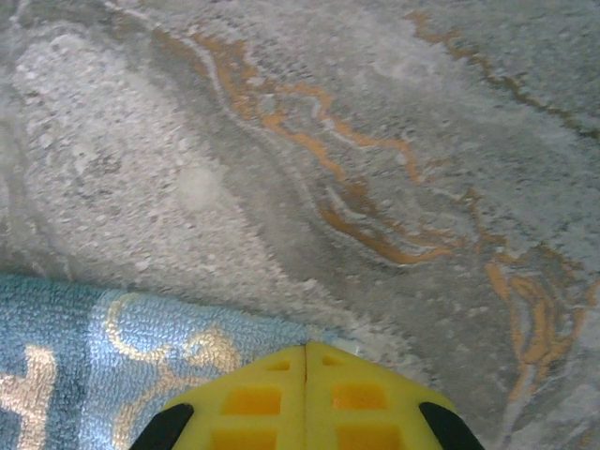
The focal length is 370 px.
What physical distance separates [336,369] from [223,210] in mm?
49

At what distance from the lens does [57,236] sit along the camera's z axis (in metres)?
0.105

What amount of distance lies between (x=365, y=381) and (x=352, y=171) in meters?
0.050

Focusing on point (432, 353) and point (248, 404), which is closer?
point (248, 404)

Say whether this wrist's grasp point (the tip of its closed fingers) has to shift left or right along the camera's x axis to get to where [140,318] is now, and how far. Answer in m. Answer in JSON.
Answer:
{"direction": "left", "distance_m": 0.044}

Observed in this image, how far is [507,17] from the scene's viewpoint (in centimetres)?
8.8

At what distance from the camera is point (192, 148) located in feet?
0.324

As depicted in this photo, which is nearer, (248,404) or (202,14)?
(248,404)

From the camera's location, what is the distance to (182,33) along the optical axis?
0.321 ft

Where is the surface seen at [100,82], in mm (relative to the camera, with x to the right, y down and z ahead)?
(-56, -40, 101)

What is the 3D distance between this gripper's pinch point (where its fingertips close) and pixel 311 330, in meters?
0.008

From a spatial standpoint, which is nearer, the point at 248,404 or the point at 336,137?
the point at 248,404

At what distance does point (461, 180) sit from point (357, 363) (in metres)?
0.051

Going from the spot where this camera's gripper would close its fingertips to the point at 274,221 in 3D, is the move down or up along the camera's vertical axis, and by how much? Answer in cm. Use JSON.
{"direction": "up", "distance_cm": 3.6}

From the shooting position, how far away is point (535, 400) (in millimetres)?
90

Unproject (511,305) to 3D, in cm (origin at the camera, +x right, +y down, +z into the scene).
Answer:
(5.2, 2.0, 9.0)

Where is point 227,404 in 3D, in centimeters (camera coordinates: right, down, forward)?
(-1.4, 3.3, 6.8)

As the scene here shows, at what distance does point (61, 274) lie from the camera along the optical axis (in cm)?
10.5

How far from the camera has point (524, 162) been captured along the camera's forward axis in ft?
0.291

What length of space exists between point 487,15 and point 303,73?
4.7 cm

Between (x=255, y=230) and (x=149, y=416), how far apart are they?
0.191ft

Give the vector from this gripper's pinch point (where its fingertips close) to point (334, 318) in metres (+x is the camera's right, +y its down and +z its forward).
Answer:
(0.008, -0.011, 0.002)

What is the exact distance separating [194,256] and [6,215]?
0.059 metres

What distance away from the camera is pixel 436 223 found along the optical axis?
9.2 cm

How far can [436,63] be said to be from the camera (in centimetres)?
9.0
